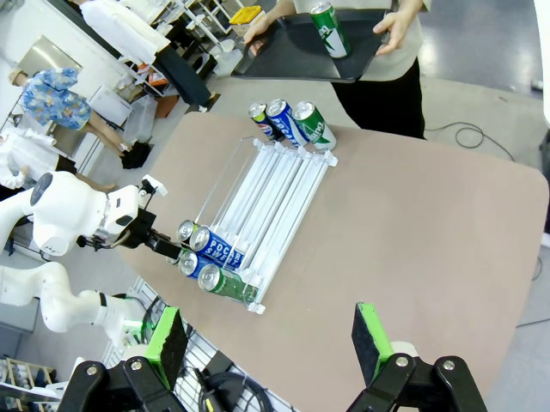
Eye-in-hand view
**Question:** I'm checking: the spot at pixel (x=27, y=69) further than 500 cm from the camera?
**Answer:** No.

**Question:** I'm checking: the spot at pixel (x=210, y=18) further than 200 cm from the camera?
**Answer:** Yes.

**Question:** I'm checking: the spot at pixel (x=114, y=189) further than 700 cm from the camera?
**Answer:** No.

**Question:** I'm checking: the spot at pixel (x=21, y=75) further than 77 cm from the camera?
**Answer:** Yes.

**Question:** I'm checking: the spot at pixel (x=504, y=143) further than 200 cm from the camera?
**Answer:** No.

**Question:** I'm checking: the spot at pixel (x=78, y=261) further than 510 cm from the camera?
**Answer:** No.

